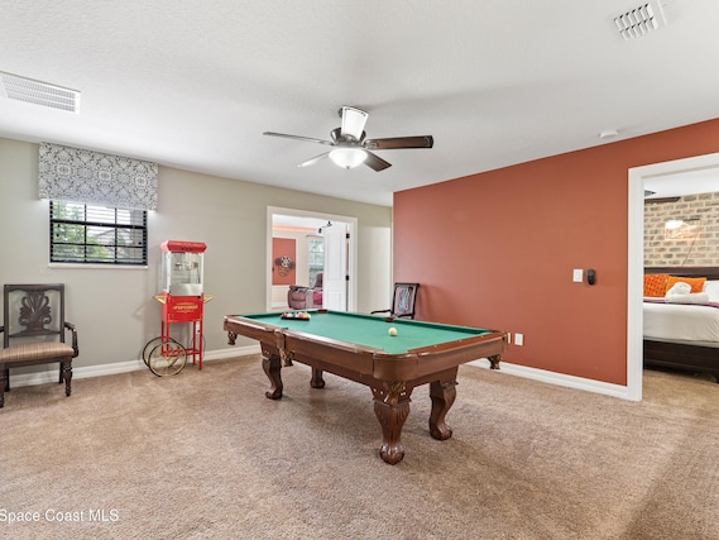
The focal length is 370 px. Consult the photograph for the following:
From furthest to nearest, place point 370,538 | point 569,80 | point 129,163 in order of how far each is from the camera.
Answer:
1. point 129,163
2. point 569,80
3. point 370,538

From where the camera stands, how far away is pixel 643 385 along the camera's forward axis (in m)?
3.87

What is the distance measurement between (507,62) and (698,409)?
3255mm

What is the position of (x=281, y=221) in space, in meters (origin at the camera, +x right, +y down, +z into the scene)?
(-2.15, -1.31, 10.02)

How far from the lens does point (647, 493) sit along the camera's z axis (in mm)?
1950

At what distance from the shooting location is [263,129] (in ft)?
10.7

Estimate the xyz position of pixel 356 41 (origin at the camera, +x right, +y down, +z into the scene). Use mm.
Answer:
(-17, -1255, 2026)

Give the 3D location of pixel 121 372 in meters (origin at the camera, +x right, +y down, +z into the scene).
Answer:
(-2.63, 1.13, 4.02)

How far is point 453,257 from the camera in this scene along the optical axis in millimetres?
5000

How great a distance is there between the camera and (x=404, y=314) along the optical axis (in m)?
5.20

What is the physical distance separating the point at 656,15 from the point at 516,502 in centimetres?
247

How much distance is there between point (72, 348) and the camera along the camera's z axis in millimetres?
3291

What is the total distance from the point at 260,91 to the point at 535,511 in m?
2.96

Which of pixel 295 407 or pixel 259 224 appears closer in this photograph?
pixel 295 407

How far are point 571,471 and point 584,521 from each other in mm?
484

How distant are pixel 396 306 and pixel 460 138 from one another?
2630 mm

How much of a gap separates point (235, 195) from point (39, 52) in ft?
9.46

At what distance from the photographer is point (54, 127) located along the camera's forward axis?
319 cm

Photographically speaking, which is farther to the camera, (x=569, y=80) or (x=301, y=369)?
(x=301, y=369)

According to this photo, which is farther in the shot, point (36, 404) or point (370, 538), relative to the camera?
point (36, 404)

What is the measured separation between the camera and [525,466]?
2197 mm

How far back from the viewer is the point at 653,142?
3.37 meters

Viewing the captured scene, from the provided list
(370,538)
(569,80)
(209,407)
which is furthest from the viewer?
(209,407)
